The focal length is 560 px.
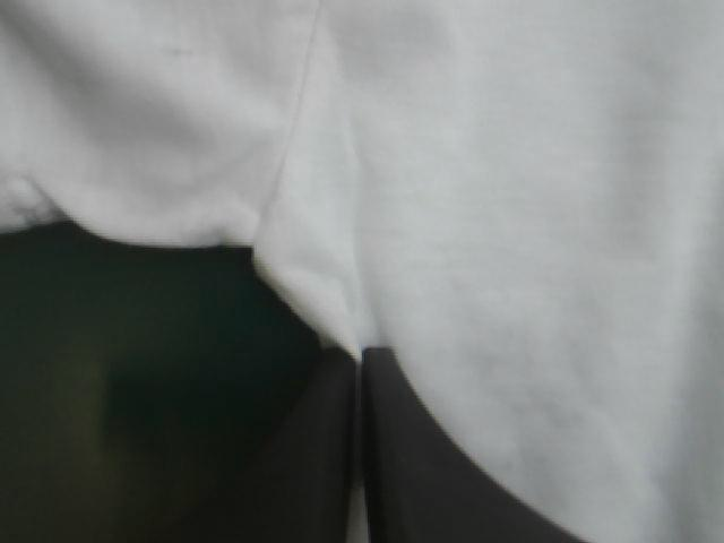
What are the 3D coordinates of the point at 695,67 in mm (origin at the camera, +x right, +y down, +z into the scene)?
(74, -39, 124)

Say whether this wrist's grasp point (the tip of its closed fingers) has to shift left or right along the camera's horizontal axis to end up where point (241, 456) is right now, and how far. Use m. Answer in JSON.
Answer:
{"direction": "left", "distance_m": 0.026}

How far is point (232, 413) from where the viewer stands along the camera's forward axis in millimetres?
116

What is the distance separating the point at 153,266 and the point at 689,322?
0.116 metres

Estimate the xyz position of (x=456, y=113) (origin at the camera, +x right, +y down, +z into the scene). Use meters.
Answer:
(0.022, -0.029, 0.123)

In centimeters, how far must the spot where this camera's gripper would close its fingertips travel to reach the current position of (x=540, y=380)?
3.8

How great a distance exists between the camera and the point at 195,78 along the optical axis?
11.2 cm

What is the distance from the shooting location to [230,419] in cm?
11.6

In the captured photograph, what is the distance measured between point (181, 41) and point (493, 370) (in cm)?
9.5

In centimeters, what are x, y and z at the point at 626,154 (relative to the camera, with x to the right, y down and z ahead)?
(6.0, -2.0, 12.5)

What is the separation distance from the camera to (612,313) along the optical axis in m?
0.124

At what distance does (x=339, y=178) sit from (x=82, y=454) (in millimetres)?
77

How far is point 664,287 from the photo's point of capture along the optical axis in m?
0.124

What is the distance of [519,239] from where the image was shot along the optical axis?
0.404 feet

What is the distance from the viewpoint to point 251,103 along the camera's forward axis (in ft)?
0.376

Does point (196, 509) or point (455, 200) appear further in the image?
point (455, 200)

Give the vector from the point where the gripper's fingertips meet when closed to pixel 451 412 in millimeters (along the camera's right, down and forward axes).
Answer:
(19, 5, 1)

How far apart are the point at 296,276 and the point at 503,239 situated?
0.046 metres

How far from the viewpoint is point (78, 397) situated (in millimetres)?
113

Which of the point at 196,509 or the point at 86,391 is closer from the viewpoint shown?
the point at 196,509

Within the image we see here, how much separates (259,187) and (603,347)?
8.2 centimetres

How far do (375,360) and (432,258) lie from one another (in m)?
0.026

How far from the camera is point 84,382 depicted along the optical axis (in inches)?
4.46
